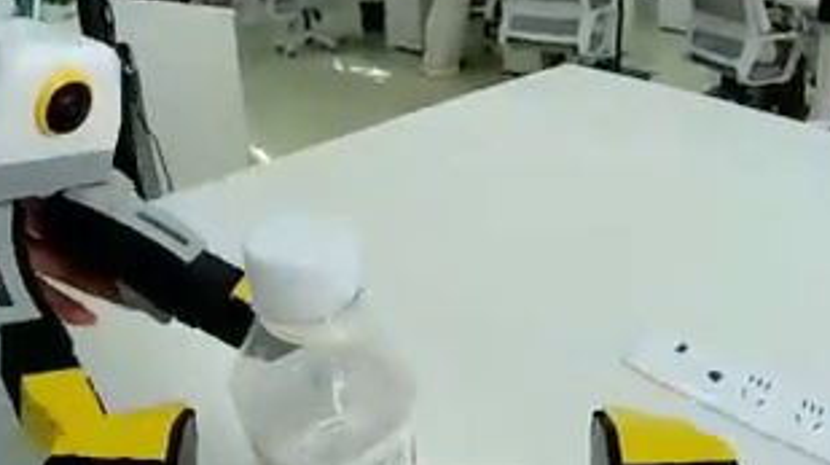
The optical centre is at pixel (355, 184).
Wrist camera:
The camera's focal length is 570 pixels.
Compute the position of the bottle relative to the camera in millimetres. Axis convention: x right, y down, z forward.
(-16, 68, 151)
